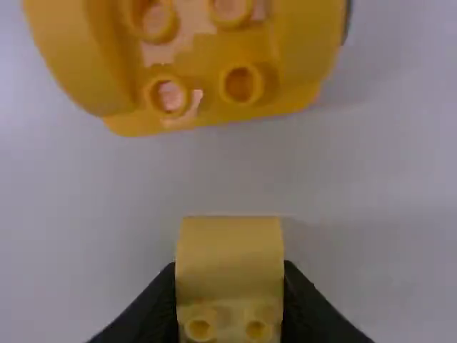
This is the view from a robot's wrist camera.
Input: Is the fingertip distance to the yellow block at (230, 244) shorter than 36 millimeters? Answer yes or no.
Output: Yes
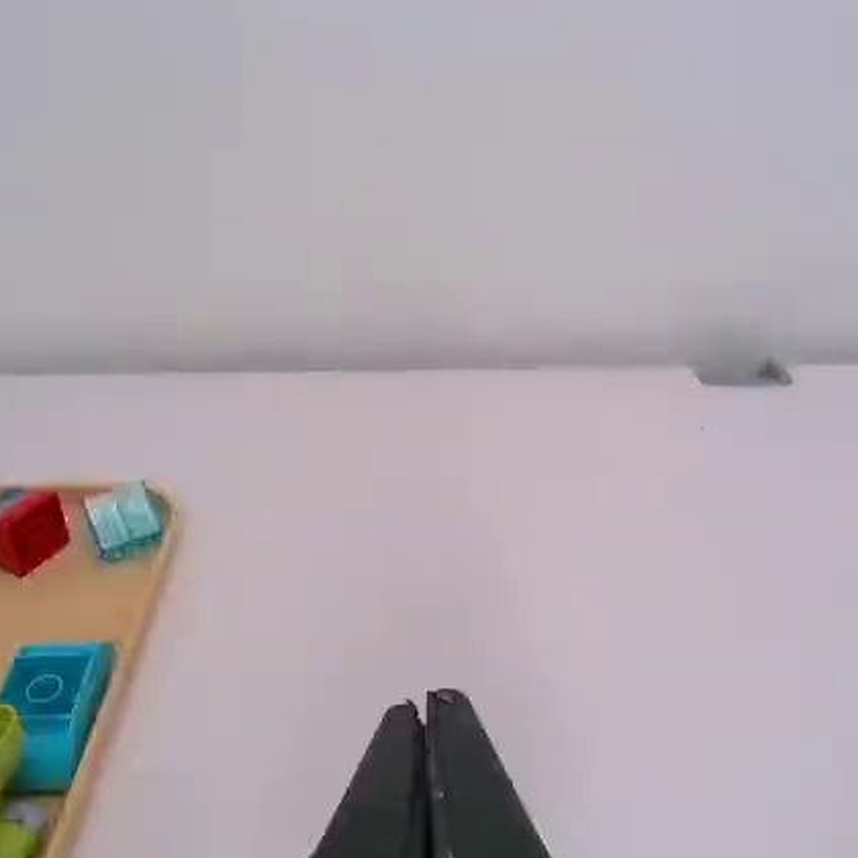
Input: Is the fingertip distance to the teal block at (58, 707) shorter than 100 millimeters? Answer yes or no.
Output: No
